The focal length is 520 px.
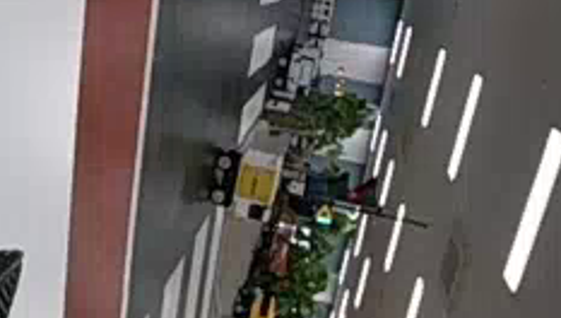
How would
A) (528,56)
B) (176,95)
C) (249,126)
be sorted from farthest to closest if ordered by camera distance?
(249,126)
(528,56)
(176,95)

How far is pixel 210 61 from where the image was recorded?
446.8cm

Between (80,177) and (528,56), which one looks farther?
(528,56)

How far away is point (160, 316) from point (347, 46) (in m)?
11.263

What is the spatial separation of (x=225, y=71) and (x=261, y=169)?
1.100 m

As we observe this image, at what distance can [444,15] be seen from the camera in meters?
8.693

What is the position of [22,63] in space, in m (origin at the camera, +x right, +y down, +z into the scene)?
(-0.199, -0.073, 0.381)

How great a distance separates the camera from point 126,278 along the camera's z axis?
3.483 metres

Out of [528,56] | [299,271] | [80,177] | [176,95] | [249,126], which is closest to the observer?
[80,177]

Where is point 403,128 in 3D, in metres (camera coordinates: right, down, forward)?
(2.372, -0.607, 10.459)

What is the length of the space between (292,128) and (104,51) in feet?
21.247

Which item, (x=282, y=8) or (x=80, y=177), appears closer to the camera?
(x=80, y=177)

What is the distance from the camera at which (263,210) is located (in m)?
5.564

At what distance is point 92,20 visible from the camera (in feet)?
7.388

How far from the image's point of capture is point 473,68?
648.4 centimetres

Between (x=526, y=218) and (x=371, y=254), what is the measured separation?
698.2cm

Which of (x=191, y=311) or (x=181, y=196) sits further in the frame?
(x=191, y=311)

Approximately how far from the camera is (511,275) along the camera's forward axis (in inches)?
165.64

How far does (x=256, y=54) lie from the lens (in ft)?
22.212

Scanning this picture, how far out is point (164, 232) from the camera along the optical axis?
4.167m

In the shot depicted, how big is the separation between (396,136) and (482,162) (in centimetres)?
562.3

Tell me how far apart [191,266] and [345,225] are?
331.29 inches

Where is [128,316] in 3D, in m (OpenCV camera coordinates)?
(-1.081, 1.116, 3.705)
